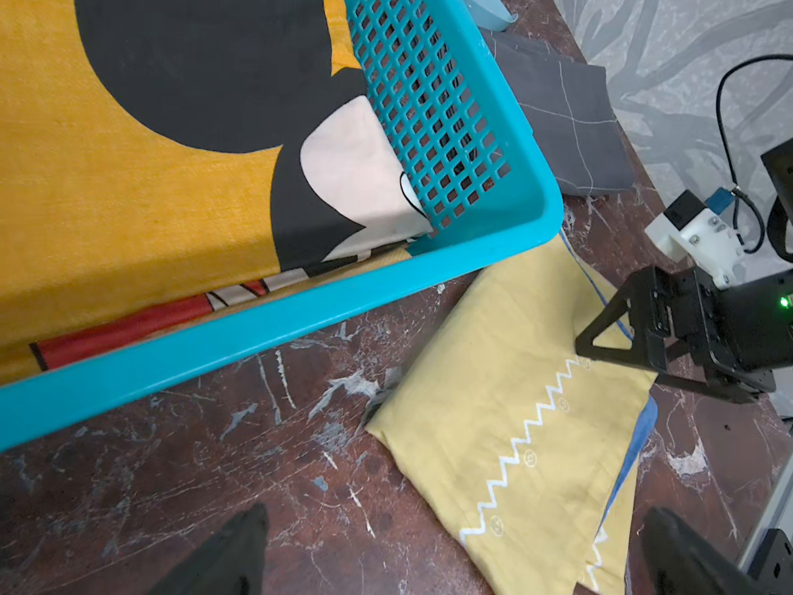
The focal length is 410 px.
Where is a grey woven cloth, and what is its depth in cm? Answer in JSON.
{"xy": [561, 88], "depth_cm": 47.4}
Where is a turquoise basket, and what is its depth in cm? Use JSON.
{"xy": [439, 93], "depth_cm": 26.9}
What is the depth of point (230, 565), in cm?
8.1
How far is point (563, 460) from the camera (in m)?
0.29
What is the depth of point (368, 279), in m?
0.15
